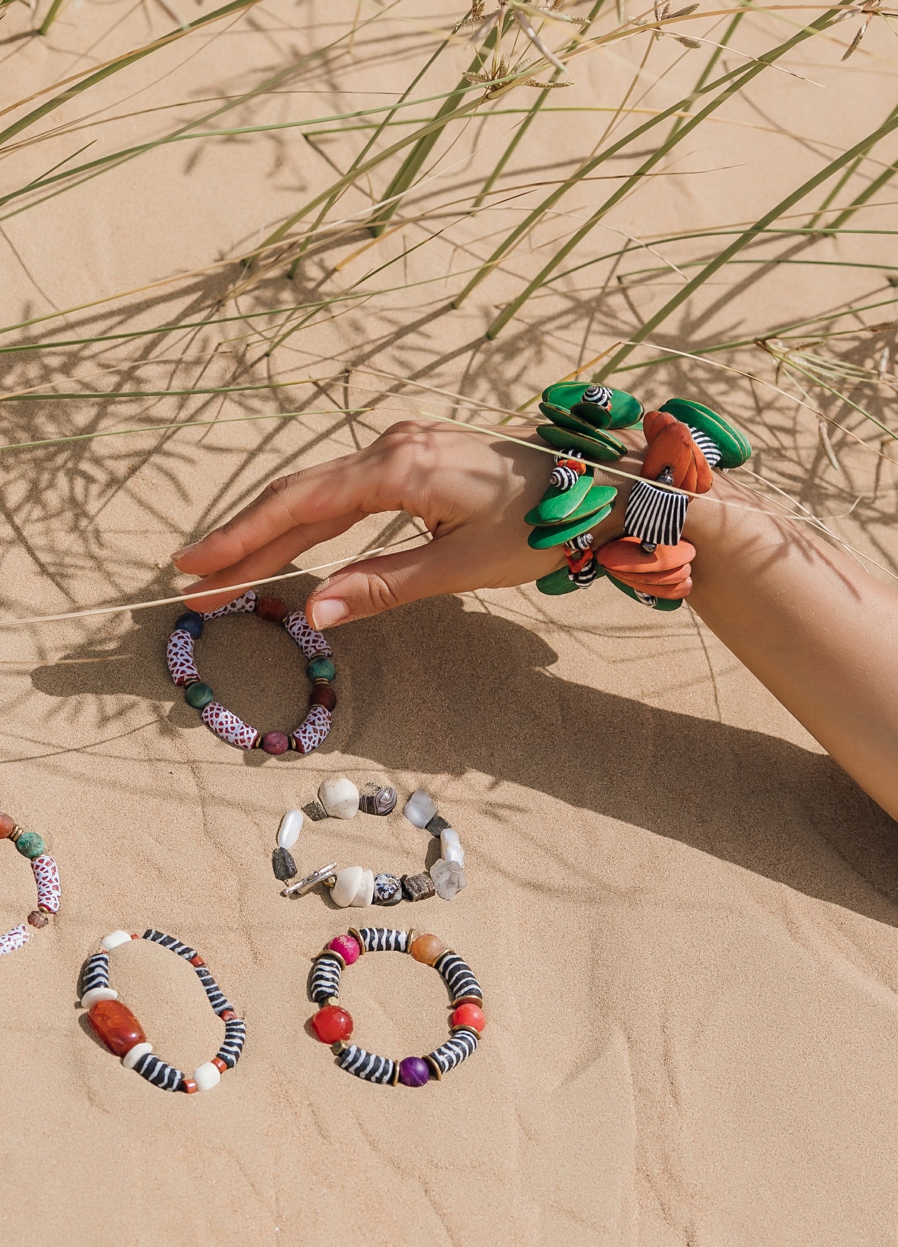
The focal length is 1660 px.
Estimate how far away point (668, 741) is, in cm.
72.4
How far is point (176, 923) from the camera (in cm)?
62.3
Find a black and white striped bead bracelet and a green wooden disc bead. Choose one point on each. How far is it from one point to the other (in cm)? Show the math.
Black and white striped bead bracelet: at (343, 1023), depth ≈ 60.8 cm
Green wooden disc bead: at (584, 443), depth ≈ 67.4 cm
Difference in the image plane ≈ 23.8 cm
Depth difference = 67.4 - 60.8 = 6.6 cm
Total distance = √(difference in the image plane² + depth difference²) = √(23.8² + 6.6²) = 24.7 cm
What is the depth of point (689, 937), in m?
0.66
